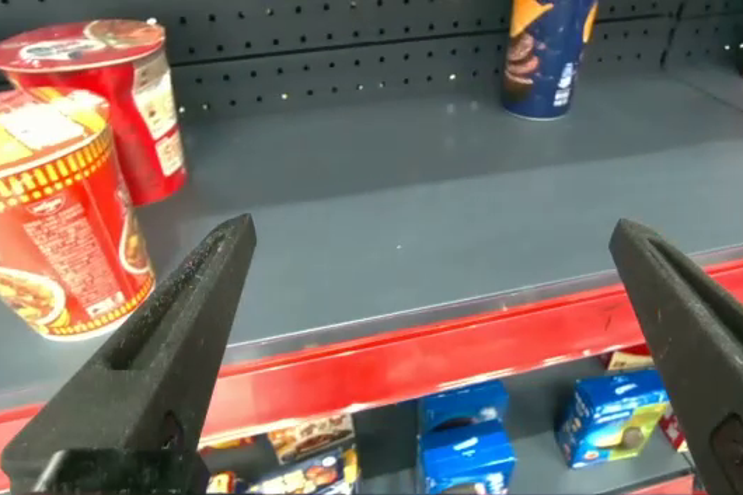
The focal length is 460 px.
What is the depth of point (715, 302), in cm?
9.1
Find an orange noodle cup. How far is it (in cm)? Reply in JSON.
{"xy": [39, 209], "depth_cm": 18.1}
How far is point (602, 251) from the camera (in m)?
0.278
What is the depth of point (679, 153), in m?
0.369
